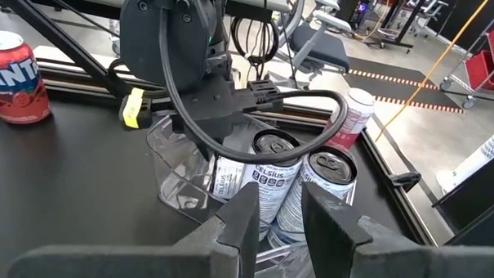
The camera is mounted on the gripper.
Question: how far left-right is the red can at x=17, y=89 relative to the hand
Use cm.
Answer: Left: 34.8cm.

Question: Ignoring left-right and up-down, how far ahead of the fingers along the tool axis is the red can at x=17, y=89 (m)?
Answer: 0.281m.

